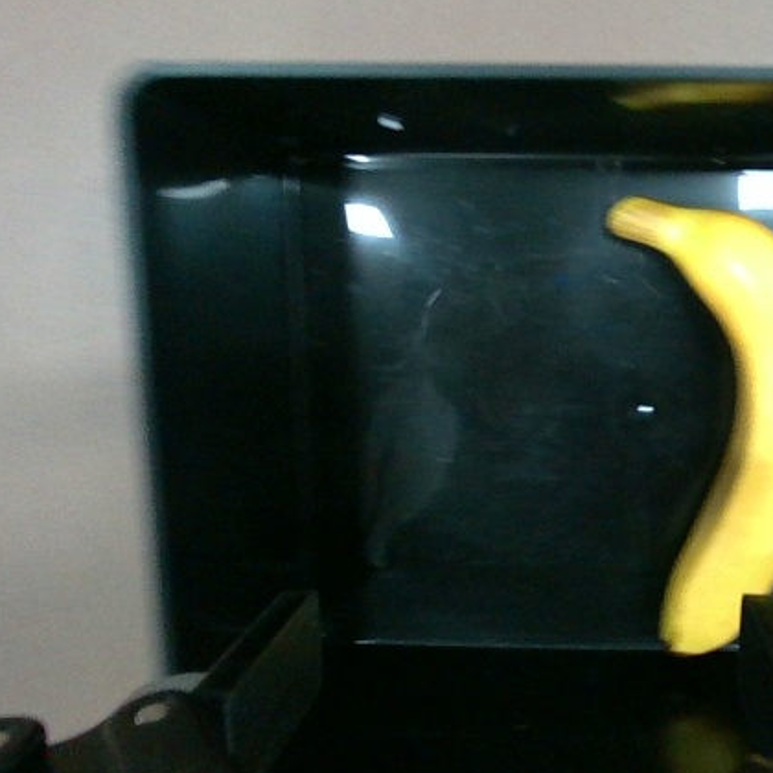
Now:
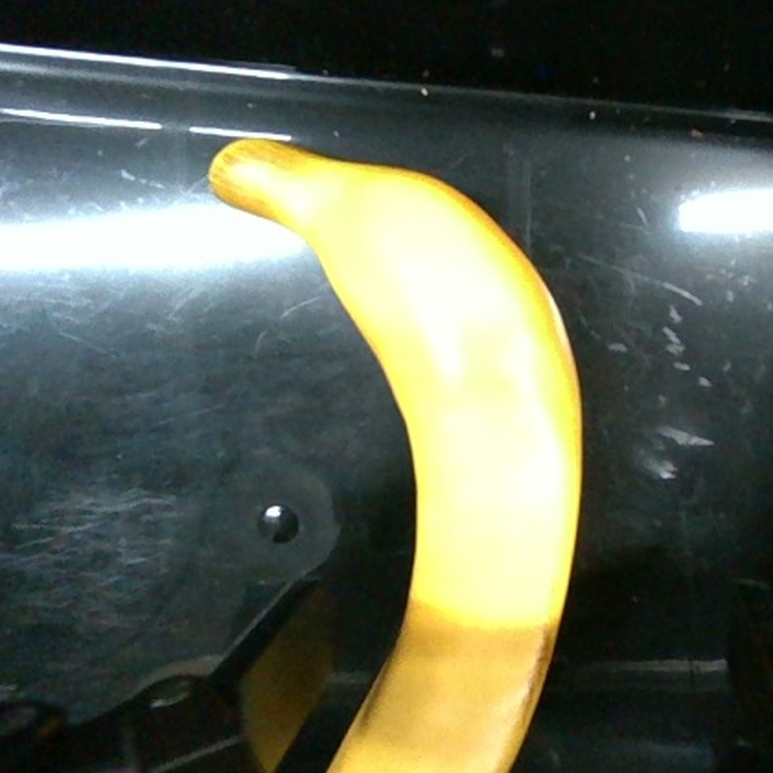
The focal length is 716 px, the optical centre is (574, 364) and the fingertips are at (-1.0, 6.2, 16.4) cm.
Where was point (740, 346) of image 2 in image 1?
out of view
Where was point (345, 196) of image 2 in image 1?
[698, 231]
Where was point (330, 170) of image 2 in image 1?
[685, 215]
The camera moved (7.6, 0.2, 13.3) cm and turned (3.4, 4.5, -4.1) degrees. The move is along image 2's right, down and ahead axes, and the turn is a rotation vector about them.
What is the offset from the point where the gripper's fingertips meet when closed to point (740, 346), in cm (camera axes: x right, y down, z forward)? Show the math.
In image 1: out of view, so can't triangulate
Depth ≈ 17.7 cm
Right of the camera = (x − centre x) × depth / focal length = (740 − 574) × 17.7 / 716 = 4.1 cm
Down from the camera = (y − centre y) × depth / focal length = (346 − 364) × 17.7 / 716 = -0.4 cm
Offset = (right, down, depth) − fingertips = (4.1, -0.4, 17.7) − (-1.0, 6.2, 16.4) = (5.1, -6.6, 1.3) cm
Between the fingers? no
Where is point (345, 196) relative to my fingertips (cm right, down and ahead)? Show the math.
In image 1: (698, 231)
Lens distortion: small
Corrected for the turn = (698, 231) rotated by (-3.4, -4.5, 4.1) degrees = (647, 283)
Parallax in x = 647 − 345 = 302 px
Pixels from centre = 647 − 574 = 73 px
Depth = (focal length × move right − pixels from centre × move ahead) / parallax = (716 × 7.6 − 73 × 13.3) / 302 = (5441.6 − 970.9) / 302 = 4470.7 / 302 = 14.8 cm
Right of the camera = (x − centre x) × depth / focal length = (345 − 574) × 14.8 / 716 = -4.7 cm
Down from the camera = (y − centre y) × depth / focal length = (196 − 364) × 14.8 / 716 = -3.5 cm
Offset = (right, down, depth) − fingertips = (-4.7, -3.5, 14.8) − (-1.0, 6.2, 16.4) = (-3.7, -9.7, -1.6) cm
Between the fingers? no
